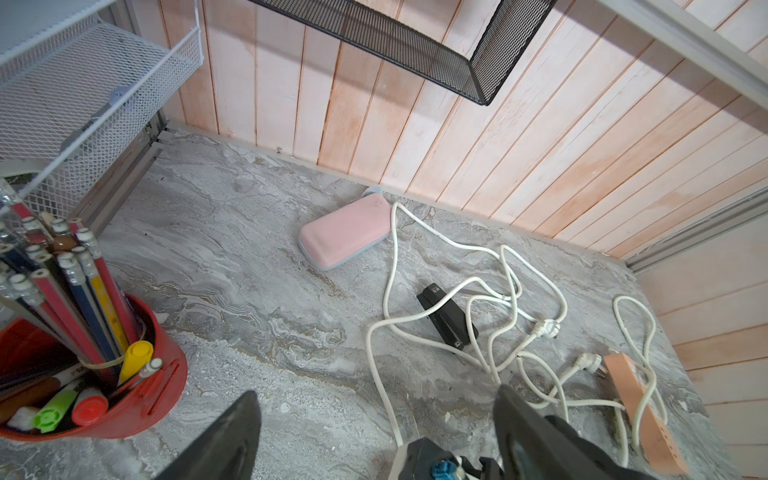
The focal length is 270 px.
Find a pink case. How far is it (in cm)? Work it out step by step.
Pixel: (334, 237)
Endpoints: (337, 210), (357, 253)
Size in pixels = sqrt((357 - 337)^2 + (253 - 210)^2) = 47 px
Real size ≈ 7.1 cm
Depth = focal length * real size / size in pixels = 270 * 7.1 / 47 = 40.8 cm
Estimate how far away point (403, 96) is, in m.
0.427
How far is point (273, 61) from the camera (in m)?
0.381
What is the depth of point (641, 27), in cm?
33.1
